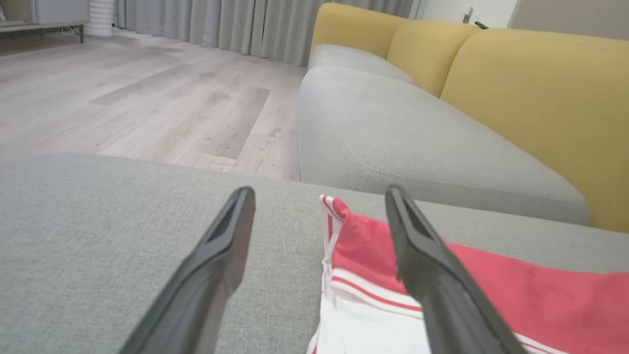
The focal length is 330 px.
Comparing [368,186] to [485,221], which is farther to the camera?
[368,186]

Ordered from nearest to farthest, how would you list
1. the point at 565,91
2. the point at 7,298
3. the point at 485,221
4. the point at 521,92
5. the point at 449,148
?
the point at 7,298 → the point at 485,221 → the point at 449,148 → the point at 565,91 → the point at 521,92

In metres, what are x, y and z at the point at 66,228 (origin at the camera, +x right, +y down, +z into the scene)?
(-0.191, 0.039, 0.250)

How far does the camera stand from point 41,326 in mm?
176

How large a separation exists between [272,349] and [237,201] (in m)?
0.130

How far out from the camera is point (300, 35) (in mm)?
3406

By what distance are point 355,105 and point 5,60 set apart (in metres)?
2.001

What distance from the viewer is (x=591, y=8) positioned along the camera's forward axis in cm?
116.4

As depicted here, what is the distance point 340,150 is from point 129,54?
2377mm

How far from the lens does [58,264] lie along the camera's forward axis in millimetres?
216

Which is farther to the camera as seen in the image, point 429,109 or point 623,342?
point 429,109

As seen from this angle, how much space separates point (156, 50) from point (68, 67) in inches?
39.45

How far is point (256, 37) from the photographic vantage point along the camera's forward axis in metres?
3.409

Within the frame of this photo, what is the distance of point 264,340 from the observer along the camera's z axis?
192 mm

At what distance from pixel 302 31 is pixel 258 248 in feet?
11.490

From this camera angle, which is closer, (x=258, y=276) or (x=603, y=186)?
(x=258, y=276)

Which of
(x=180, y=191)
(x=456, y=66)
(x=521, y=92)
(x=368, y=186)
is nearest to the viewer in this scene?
(x=180, y=191)

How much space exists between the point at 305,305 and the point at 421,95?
3.735 feet

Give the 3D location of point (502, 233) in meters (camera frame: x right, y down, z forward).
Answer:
(0.214, 0.064, 0.370)

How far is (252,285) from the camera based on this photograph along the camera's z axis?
22.7 cm

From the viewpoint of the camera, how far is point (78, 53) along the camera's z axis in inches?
83.39

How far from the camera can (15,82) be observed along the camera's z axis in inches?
56.92

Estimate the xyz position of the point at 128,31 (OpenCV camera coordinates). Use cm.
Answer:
(-188.1, -146.9, 324.8)
